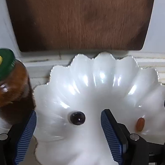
the depth at the dark round fruit at (77,118), in metres? Number only. Answer: 0.232
how wide would u say the dark round fruit at (77,118) is
Use metres. Number only. Answer: 0.028
